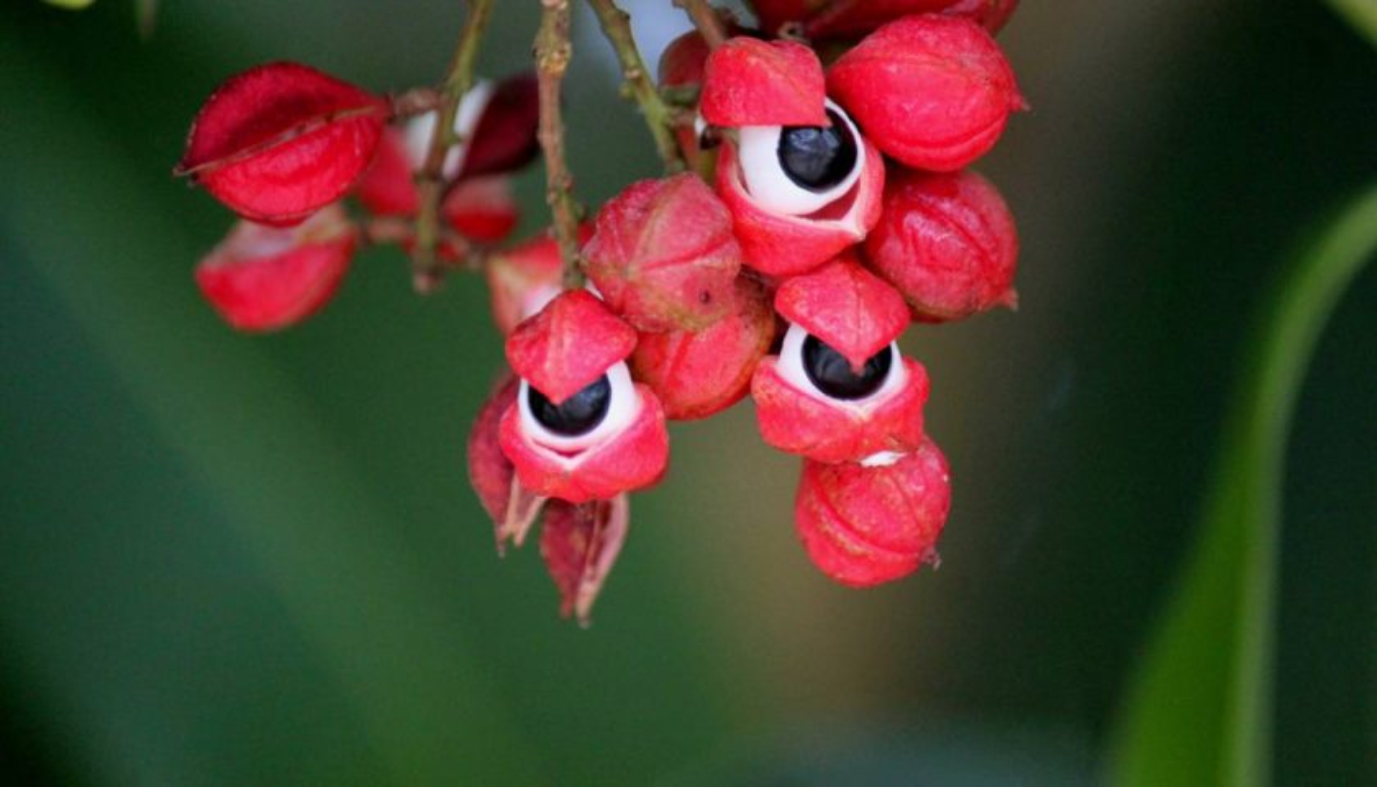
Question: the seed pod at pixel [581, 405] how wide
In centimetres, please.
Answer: 1.9 cm.

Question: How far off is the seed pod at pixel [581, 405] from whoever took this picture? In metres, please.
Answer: 0.361 m.

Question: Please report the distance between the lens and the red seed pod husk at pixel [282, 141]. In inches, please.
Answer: 14.8 in.

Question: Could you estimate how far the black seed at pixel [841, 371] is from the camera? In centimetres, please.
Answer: 36.1 cm.

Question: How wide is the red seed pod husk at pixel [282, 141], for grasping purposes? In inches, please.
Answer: 0.8 in.

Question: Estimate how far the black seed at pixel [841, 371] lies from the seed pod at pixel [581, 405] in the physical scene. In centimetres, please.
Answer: 3.3 cm.

